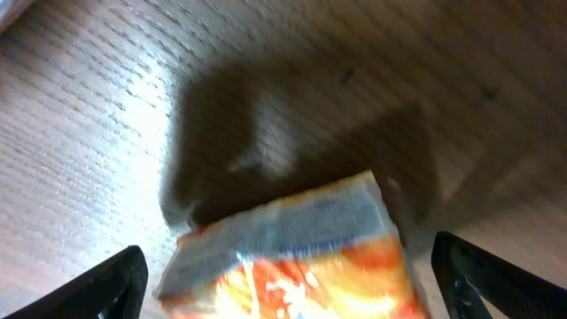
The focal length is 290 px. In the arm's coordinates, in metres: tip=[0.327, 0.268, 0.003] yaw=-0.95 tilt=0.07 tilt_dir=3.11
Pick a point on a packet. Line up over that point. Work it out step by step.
Packet: at (299, 258)
Going straight down, the gripper lands at: (280, 263)
Error right in the image ≈ 0.006 m
Error up in the image ≈ 0.017 m
Image right, in the arm's axes = (cos(yaw), sin(yaw)) = (cos(-0.95), sin(-0.95)) = (0.582, -0.813)
Image up, in the arm's axes = (-sin(yaw), cos(yaw)) = (0.813, 0.582)
Move = error right * image right + error up * image up = 0.006 * (0.582, -0.813) + 0.017 * (0.813, 0.582) = (0.017, 0.005) m
Target = tip + move = (0.327, 0.268) + (0.017, 0.005) = (0.344, 0.273) m
Length of the move = sqrt(0.017^2 + 0.005^2) = 0.018 m
Lined up to begin with (within 0.02 m)? 0.018 < 0.02, so yes
